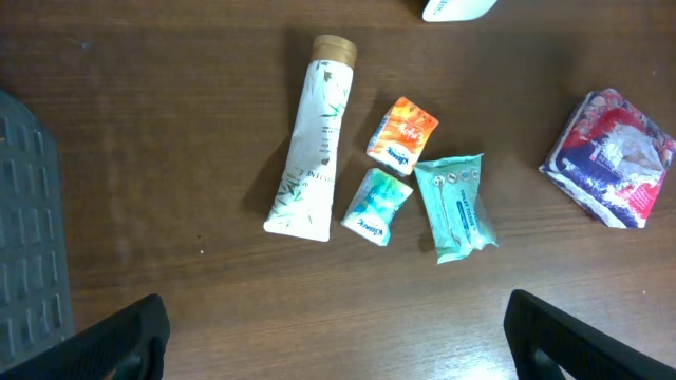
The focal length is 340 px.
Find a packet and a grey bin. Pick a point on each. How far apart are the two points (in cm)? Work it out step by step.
Packet: pixel (447, 175), depth ≈ 38.6 cm
Grey bin: pixel (36, 311), depth ≈ 26.3 cm
Offset across the image ≈ 37.3 cm
Depth offset = 38.6 − 26.3 = 12.3 cm
Straight-line distance = √(offset across the image² + depth offset²) = √(37.3² + 12.3²) = 39.3 cm
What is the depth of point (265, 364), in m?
0.366
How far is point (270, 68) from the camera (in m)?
0.383
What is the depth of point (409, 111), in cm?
38.7
